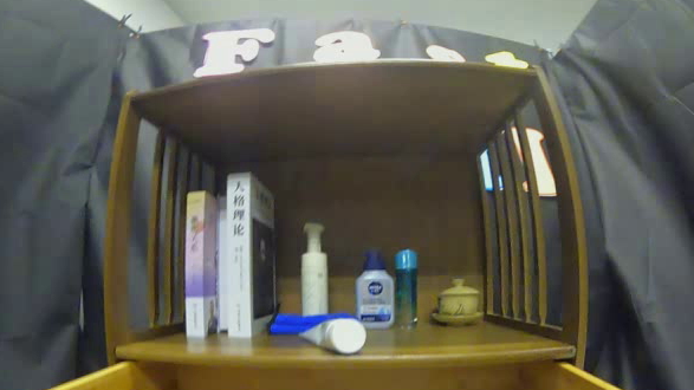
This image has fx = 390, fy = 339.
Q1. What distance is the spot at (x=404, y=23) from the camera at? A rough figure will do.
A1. About 150 centimeters from the camera.

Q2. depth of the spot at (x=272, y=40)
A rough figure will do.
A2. Looks like 134 centimeters.

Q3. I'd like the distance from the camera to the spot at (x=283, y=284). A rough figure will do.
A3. 69 centimeters, roughly.

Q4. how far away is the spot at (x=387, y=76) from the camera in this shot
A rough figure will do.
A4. Approximately 49 centimeters.

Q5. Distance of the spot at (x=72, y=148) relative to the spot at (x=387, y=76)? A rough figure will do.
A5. I get 92 centimeters.

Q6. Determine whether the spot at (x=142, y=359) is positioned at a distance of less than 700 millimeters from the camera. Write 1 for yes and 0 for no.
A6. 1

